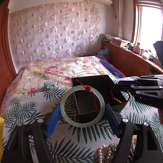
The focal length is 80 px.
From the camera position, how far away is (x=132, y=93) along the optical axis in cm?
11.5

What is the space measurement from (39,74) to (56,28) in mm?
1291

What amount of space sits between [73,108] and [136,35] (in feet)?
6.88

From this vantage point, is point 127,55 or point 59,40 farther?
point 59,40

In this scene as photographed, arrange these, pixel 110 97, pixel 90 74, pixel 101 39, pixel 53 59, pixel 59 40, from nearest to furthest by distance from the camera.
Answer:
pixel 110 97
pixel 90 74
pixel 53 59
pixel 59 40
pixel 101 39

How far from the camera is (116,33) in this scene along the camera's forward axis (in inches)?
65.22

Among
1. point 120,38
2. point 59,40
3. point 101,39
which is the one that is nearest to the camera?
point 120,38

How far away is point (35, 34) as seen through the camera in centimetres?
130.6

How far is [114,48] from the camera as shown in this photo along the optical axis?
1548mm

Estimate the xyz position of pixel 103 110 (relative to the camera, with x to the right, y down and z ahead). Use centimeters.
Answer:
(3.6, 4.6, 11.5)

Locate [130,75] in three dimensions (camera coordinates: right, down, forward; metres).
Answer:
(0.960, -0.121, 1.300)

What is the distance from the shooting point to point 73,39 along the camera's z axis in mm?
1718

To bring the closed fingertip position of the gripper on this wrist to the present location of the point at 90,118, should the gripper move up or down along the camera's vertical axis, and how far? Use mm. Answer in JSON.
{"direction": "down", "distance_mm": 45}

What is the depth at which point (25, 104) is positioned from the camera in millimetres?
210

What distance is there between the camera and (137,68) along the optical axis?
3.591ft

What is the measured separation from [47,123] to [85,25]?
81.54 inches

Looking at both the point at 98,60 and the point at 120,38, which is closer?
the point at 98,60

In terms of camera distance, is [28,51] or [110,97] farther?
[28,51]

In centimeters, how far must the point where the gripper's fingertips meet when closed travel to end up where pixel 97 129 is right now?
9.6

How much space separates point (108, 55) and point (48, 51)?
58.84 inches

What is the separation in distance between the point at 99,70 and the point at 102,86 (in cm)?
74.5

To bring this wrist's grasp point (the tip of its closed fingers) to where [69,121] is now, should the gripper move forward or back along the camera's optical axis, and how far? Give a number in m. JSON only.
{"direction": "back", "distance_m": 0.024}

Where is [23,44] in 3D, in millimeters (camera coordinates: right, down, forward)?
(-1398, -928, 1301)

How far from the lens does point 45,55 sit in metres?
1.71

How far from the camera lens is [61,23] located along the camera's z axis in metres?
1.38

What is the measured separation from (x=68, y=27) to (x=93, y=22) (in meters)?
0.68

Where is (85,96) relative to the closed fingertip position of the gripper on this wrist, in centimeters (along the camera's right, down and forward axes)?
(1.0, 0.7, 12.0)
